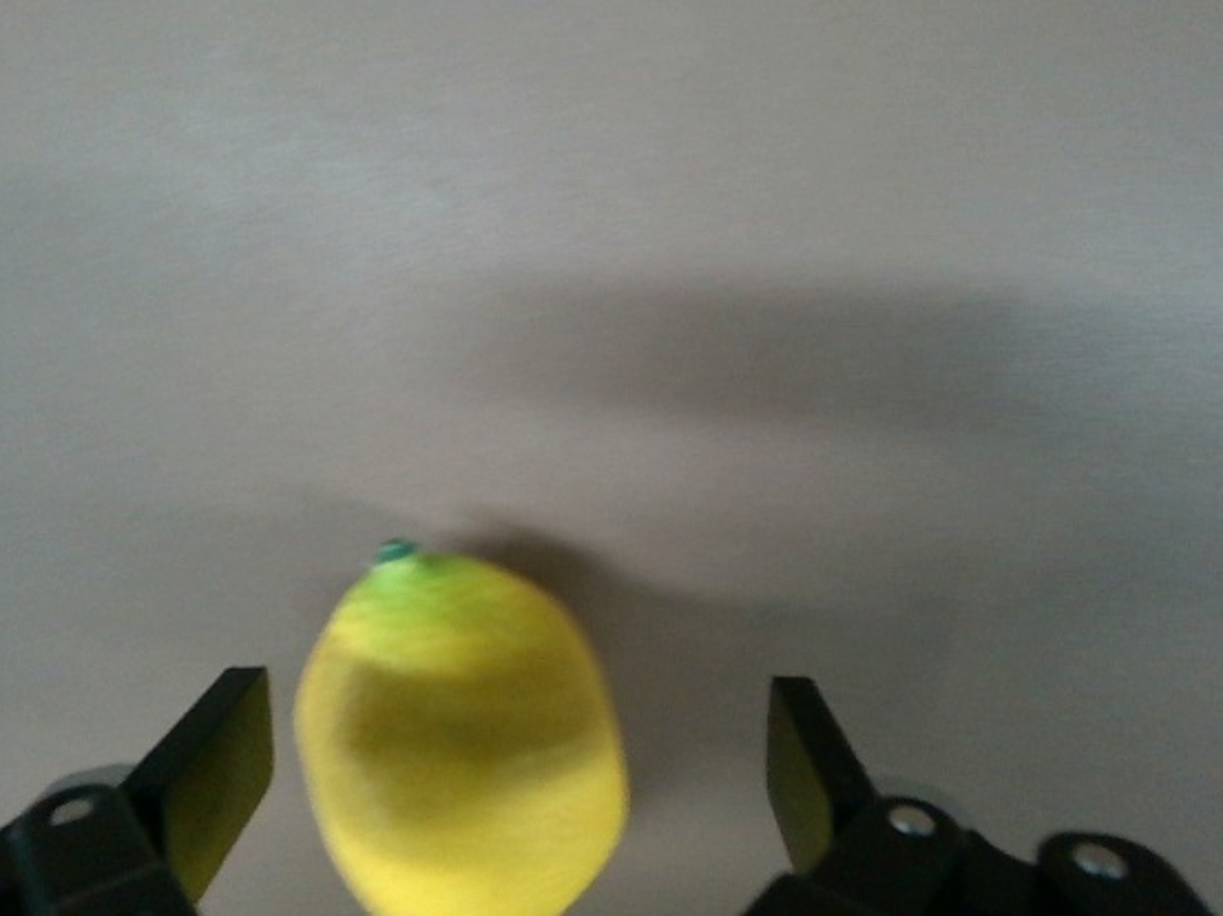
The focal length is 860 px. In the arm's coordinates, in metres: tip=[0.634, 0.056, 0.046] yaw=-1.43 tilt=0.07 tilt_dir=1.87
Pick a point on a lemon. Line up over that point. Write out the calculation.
Lemon: pixel (461, 733)
Going straight down, the gripper lands at: (521, 718)
Offset right in the image ~ -0.007 m
Offset up in the image ~ 0.005 m
Image right, in the arm's axes = (cos(yaw), sin(yaw)) = (cos(-1.43), sin(-1.43)) = (0.140, -0.990)
Image up, in the arm's axes = (-sin(yaw), cos(yaw)) = (0.990, 0.140)
Move = offset right * image right + offset up * image up = -0.007 * (0.140, -0.990) + 0.005 * (0.990, 0.140) = (0.004, 0.008) m
Target = tip + move = (0.634, 0.056) + (0.004, 0.008) = (0.638, 0.064) m
Length of the move = sqrt(0.004**2 + 0.008**2) = 0.009 m
Lined up already (within 0.02 m)? 0.009 < 0.02, so yes
